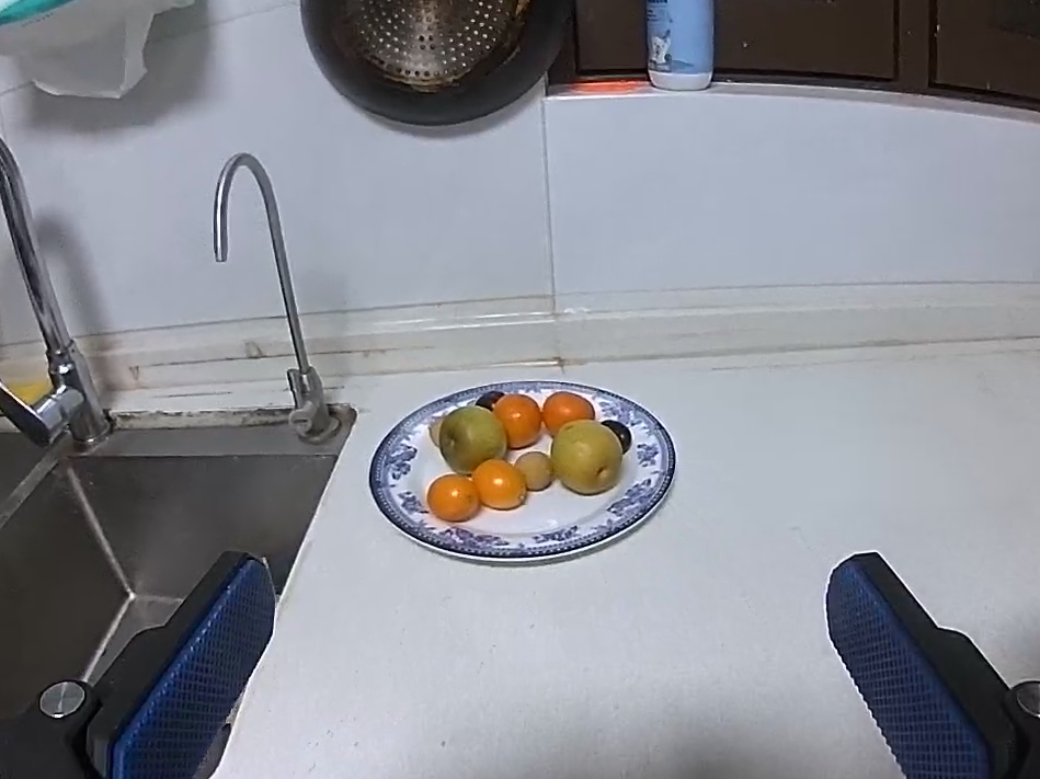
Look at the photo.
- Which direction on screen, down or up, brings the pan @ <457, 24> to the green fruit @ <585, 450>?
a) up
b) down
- b)
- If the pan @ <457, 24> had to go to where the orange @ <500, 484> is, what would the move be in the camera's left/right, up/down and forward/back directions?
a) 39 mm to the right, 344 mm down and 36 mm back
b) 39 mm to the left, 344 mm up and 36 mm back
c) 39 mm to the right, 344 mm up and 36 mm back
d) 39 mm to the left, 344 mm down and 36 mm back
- a)
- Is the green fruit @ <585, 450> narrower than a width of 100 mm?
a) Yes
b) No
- a)
